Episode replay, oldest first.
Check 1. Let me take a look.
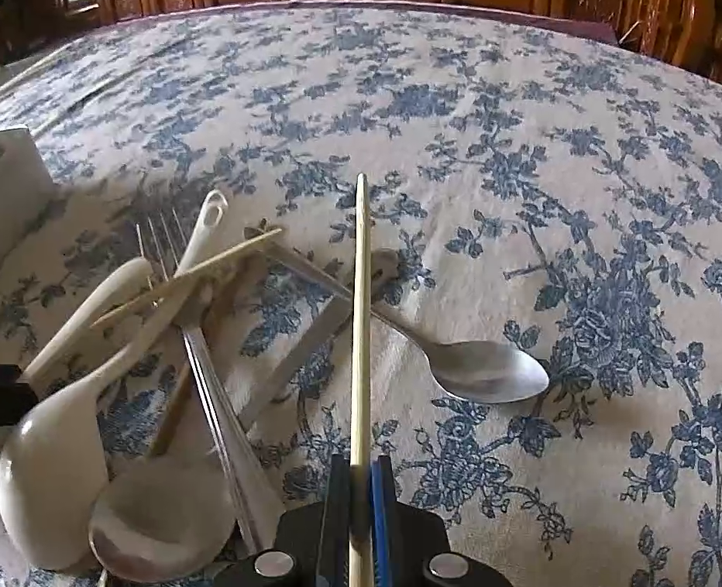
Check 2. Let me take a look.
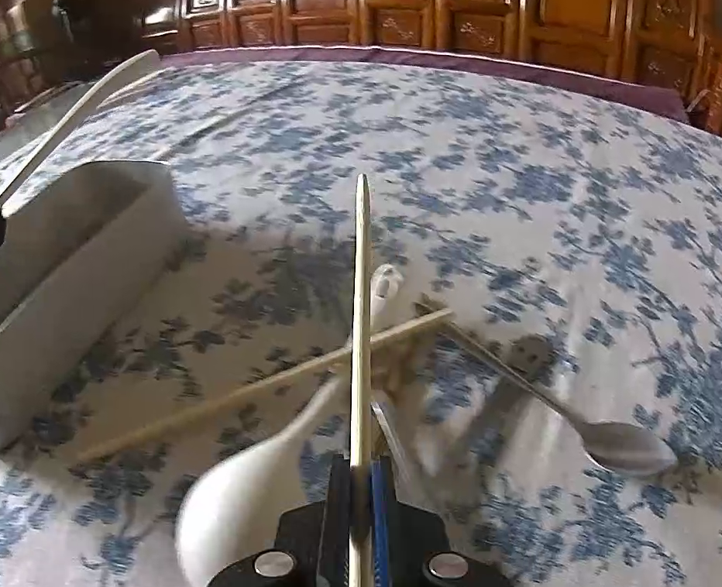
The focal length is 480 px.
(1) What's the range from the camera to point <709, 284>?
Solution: Roughly 25.3 cm
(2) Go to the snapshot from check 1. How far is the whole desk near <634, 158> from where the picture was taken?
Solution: Roughly 27.1 cm
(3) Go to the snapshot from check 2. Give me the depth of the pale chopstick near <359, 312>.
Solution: Roughly 15.3 cm
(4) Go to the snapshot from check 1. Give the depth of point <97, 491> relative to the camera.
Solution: Roughly 12.4 cm
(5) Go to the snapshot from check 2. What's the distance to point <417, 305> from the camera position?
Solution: Roughly 25.1 cm
